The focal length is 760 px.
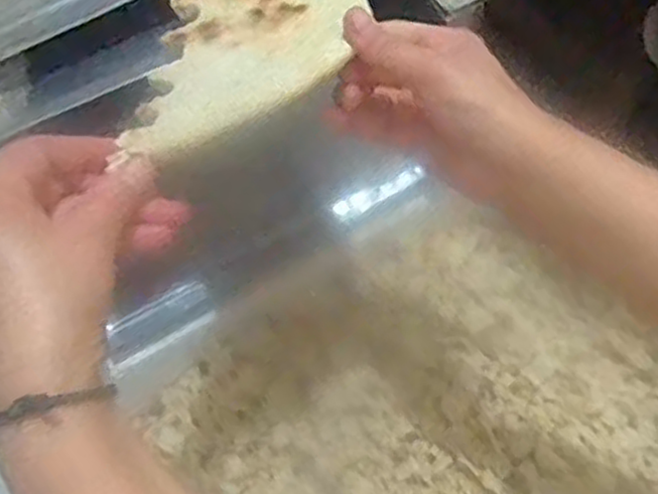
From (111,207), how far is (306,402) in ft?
1.035

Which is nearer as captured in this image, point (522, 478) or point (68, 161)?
point (68, 161)

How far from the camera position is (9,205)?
0.310 meters

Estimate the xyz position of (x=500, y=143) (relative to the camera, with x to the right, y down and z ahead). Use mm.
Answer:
(87, -52, 377)

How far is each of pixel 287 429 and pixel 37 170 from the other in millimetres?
342

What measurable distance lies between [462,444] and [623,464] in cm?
12.1

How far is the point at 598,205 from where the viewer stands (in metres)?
0.364

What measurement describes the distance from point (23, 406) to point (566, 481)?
426mm

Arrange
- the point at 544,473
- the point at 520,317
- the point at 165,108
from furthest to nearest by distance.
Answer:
1. the point at 520,317
2. the point at 544,473
3. the point at 165,108

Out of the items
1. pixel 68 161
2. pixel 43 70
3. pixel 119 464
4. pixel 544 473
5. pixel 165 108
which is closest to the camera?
pixel 119 464

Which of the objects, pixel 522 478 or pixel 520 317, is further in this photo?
pixel 520 317

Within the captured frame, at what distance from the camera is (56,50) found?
0.444 m

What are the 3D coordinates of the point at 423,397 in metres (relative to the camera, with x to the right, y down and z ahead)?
(0.077, 0.122, 0.621)

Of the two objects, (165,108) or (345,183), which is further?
(345,183)

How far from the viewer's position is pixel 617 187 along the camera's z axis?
359 mm

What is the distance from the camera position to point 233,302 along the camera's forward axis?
60.8 centimetres

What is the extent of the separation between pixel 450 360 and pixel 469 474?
93mm

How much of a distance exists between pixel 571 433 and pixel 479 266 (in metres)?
0.155

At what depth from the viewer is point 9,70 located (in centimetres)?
43.7

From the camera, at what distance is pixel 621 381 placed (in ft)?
2.099

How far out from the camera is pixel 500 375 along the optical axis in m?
0.628

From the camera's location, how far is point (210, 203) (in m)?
0.621

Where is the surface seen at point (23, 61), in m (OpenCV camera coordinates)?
(-0.176, -0.107, 0.439)
